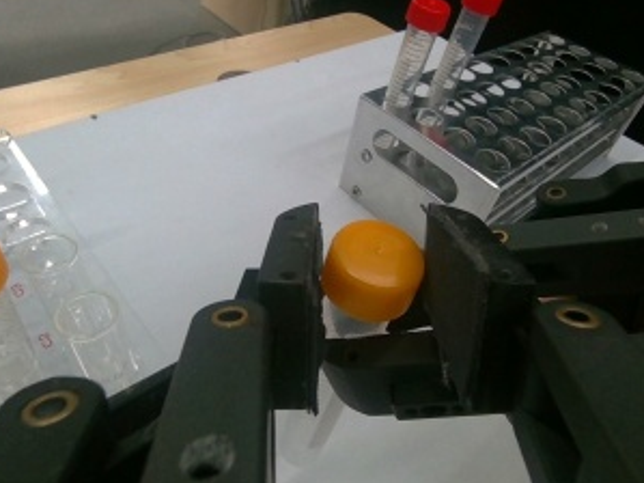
the spot at (222, 175)/the orange cap located at (371, 270) closer to camera ... The orange cap located at (371, 270).
camera range to the spot at (203, 236) ... 283mm.
nearer item, the spot at (505, 387) vs the spot at (356, 428) ... The spot at (505, 387).
measured depth of the spot at (14, 108) ... 374mm.
measured depth of the spot at (162, 264) ... 264mm.
depth at the spot at (466, 363) ... 79mm.
distance the spot at (162, 264) to the orange cap located at (371, 270) ... 195mm.
the spot at (222, 175)–the spot at (505, 387) distance ... 273mm.
